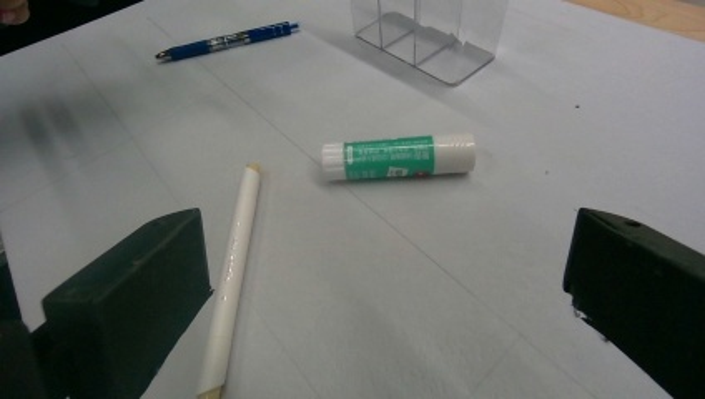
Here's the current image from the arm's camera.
Please report the distance between the lens and the spot at pixel (424, 34). Give it in centimetres. A rough figure will do. Number only.
Answer: 28
From the viewpoint of this shot, is the spot at pixel (271, 100) under 40 cm away?
Answer: Yep.
I want to know how far the spot at pixel (300, 105) is from the camera. Give it in centimetres. A rough figure will do. Number only.
Answer: 30
Camera distance of the spot at pixel (280, 206)? Give it in centimetres. A rough figure will do. Number only.
Answer: 24
